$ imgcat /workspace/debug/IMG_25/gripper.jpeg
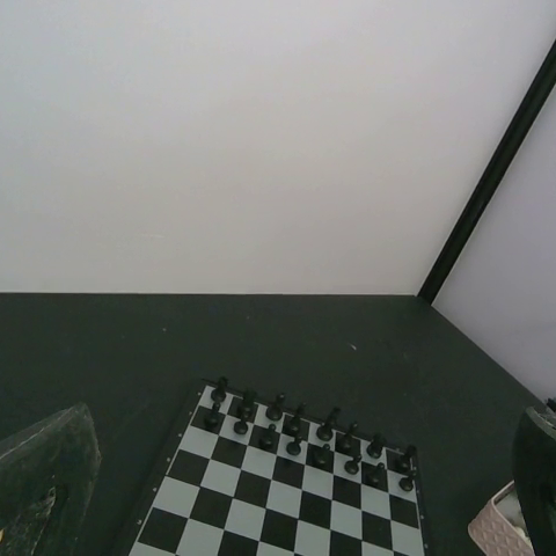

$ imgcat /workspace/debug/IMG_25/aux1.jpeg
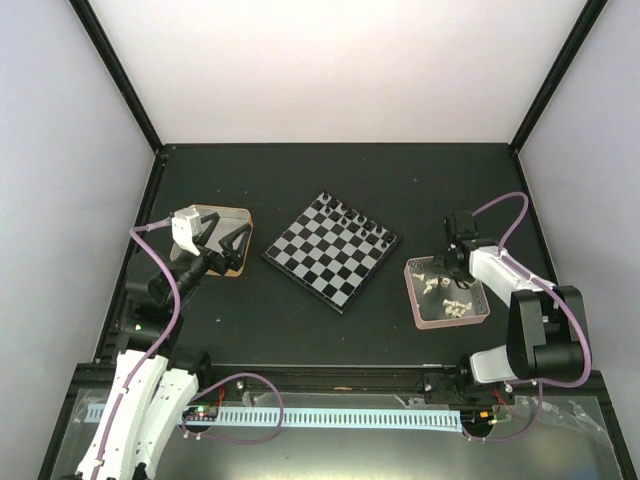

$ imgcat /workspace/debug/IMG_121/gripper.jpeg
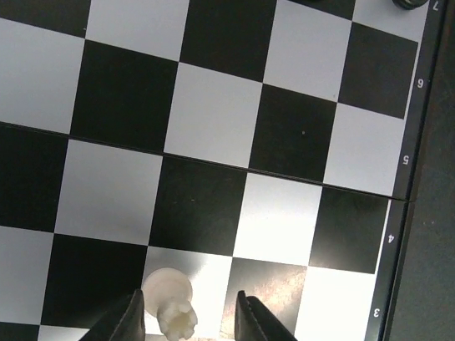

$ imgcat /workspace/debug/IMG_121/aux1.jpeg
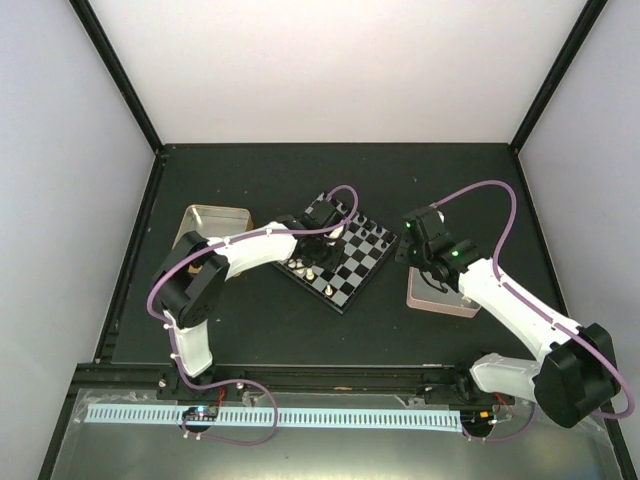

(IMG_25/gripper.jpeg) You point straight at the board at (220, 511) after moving 3.0 inches to the left and 11.1 inches down.
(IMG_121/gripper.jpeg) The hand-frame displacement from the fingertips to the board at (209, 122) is 0.2 inches to the right, 1.8 inches up and 1.7 inches forward.
